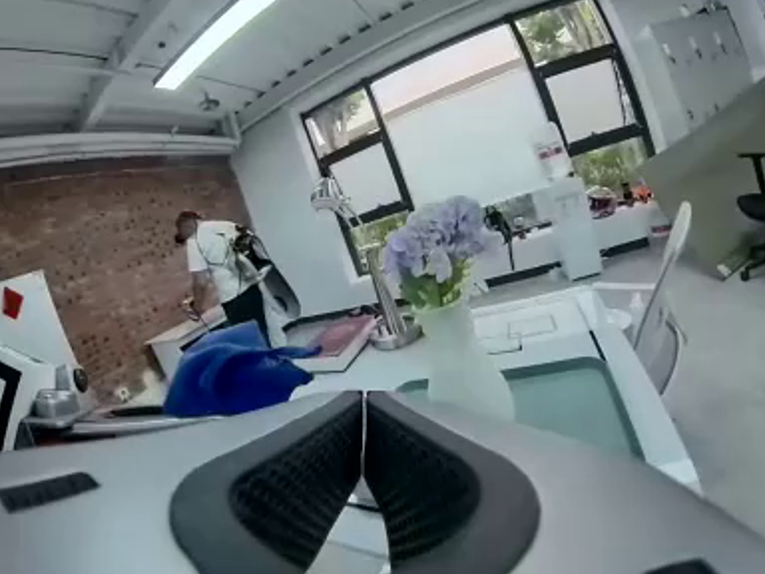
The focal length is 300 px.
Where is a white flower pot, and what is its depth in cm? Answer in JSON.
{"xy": [465, 377], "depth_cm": 31.8}
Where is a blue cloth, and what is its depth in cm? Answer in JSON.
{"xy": [230, 373], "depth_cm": 18.3}
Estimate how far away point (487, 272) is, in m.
2.896
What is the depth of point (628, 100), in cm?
227.7
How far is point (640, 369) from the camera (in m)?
0.331
